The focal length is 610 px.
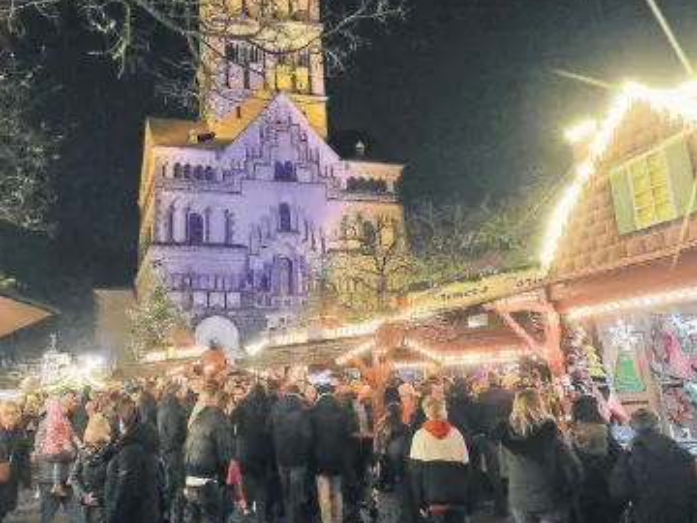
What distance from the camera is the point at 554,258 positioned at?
9.88 m

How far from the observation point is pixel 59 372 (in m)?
26.6

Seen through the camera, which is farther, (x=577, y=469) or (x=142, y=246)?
(x=142, y=246)

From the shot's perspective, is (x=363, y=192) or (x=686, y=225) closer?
(x=686, y=225)

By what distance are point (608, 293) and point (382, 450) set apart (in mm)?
4309

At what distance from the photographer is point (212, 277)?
162 ft

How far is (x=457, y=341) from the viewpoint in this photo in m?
15.1

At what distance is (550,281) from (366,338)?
6.10 metres

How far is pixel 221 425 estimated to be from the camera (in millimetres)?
7731

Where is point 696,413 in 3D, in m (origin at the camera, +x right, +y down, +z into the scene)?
(6.06, 2.65, 10.48)

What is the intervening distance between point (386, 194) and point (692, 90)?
4861cm

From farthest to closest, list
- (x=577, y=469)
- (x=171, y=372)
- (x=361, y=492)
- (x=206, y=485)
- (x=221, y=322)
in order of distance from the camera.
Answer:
(x=221, y=322) → (x=171, y=372) → (x=361, y=492) → (x=206, y=485) → (x=577, y=469)

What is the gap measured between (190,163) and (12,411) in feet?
149

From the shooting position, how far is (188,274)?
4886 cm

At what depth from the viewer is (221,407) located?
8.06 m

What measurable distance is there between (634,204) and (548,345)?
8.50 feet

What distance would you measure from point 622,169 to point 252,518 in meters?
8.84

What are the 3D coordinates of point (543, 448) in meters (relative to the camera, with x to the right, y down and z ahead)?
(1.79, 1.71, 5.56)

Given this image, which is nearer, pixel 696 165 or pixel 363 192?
pixel 696 165

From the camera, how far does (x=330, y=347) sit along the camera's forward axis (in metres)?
16.1

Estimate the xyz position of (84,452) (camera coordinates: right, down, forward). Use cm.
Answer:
(-272, 197, 648)

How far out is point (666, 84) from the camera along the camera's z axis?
845cm

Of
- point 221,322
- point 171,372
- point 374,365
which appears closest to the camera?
point 374,365
